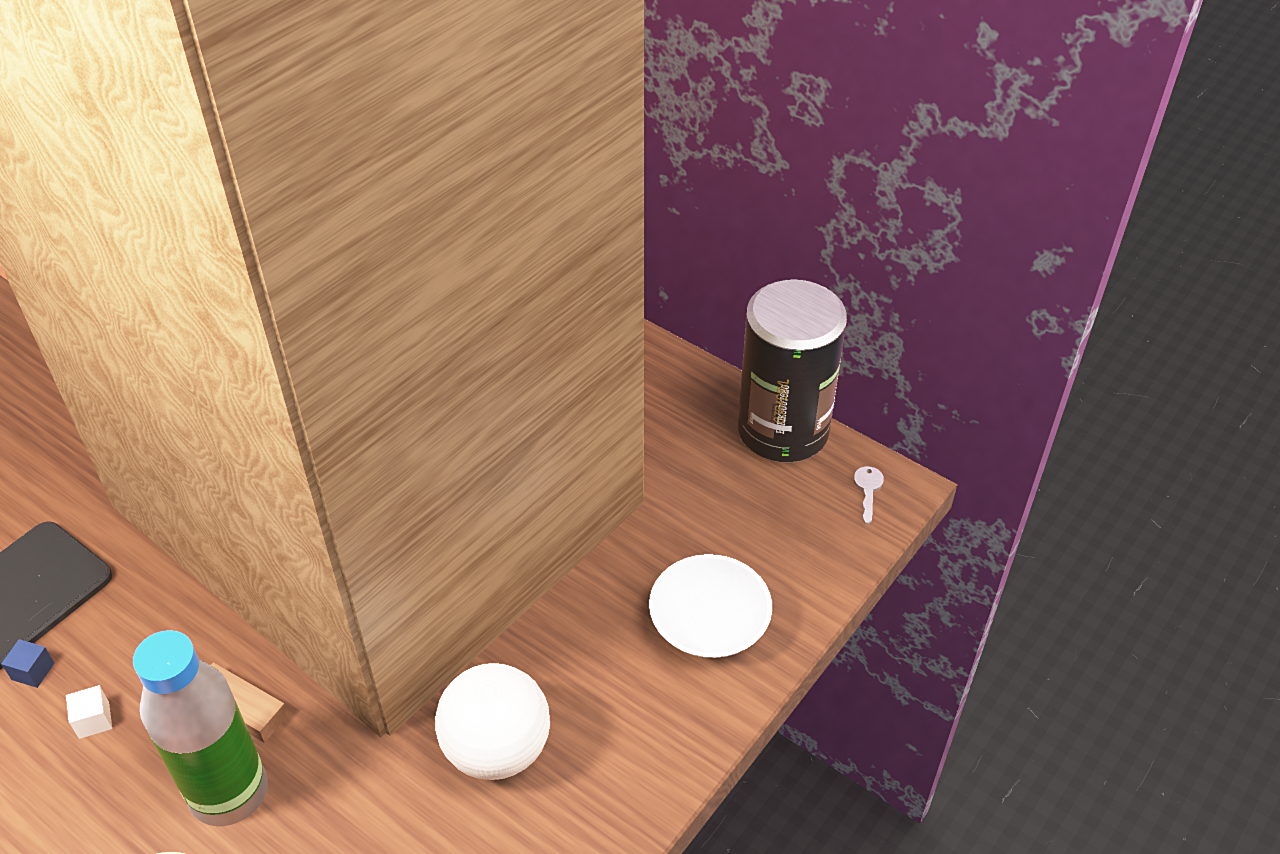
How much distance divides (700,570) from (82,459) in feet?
1.476

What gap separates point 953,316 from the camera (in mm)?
1117

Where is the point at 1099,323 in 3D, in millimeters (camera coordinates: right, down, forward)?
(736, -166, 2227)

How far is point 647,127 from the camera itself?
3.956ft

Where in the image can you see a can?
[790,369]

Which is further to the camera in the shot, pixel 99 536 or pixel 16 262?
pixel 99 536

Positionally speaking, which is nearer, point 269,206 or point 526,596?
point 269,206

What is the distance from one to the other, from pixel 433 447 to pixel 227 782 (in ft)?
0.755

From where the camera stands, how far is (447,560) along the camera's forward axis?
0.792 metres

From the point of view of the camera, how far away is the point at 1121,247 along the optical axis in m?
2.348

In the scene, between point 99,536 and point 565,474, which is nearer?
point 565,474

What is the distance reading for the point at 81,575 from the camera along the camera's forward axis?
913mm

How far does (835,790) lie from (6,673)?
1075 mm

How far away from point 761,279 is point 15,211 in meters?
0.674

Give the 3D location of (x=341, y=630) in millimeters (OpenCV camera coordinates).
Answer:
(-165, 112, 766)

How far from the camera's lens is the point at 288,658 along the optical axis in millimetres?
880

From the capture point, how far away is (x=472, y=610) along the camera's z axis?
0.846m

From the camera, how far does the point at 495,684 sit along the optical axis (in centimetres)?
79.2
